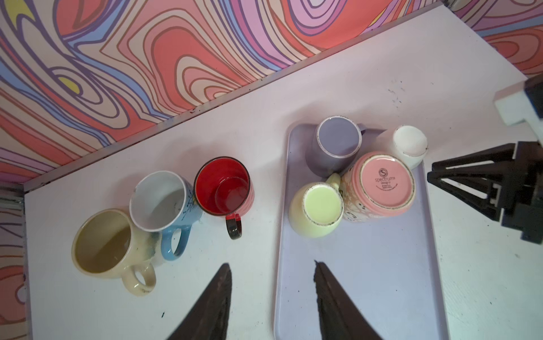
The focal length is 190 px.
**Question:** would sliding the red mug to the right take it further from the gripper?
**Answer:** No.

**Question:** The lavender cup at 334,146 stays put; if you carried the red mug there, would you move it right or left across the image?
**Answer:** Right.

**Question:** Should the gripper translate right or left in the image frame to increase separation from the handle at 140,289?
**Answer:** Right.

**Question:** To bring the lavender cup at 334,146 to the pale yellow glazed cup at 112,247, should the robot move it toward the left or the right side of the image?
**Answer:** Left.

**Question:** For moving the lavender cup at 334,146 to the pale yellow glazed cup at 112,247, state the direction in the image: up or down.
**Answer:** Down.

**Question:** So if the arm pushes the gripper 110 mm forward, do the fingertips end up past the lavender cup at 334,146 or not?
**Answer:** No.

